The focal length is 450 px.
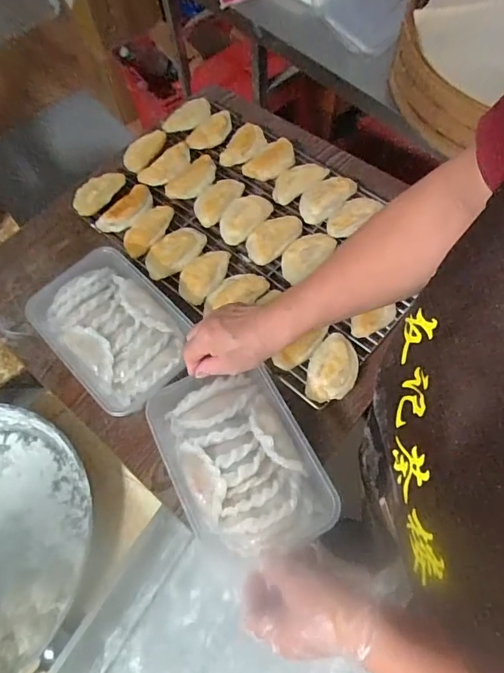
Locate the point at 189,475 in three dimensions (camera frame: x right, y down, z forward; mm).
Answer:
(-68, 151, 485)

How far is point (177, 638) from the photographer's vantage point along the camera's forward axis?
59.5cm

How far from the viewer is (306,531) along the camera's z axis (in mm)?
450

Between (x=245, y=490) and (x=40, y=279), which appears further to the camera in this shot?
(x=40, y=279)

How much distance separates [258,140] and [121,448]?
0.532 m

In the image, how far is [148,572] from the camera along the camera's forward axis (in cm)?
61.0

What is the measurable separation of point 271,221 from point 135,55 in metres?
1.332

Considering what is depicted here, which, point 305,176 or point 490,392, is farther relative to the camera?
point 305,176

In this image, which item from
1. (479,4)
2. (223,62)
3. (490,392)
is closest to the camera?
(490,392)

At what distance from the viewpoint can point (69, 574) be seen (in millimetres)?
617

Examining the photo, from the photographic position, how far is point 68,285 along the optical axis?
599 mm

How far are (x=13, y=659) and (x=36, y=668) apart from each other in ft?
0.107

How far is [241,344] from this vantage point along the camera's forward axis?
45.1 cm

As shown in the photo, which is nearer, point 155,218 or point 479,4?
point 155,218

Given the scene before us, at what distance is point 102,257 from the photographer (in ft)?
2.003

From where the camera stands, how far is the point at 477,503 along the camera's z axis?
0.224 m

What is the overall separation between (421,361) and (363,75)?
730 millimetres

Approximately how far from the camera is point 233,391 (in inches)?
21.05

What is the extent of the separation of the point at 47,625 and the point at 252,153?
749 millimetres

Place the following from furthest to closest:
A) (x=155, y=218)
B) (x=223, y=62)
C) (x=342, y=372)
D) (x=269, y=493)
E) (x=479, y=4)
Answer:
(x=223, y=62)
(x=479, y=4)
(x=155, y=218)
(x=342, y=372)
(x=269, y=493)

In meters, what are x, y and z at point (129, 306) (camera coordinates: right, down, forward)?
(-0.156, -0.038, 0.567)

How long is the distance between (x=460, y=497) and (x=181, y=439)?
34.1cm

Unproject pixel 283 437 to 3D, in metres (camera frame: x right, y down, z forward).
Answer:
(0.036, 0.115, 0.505)
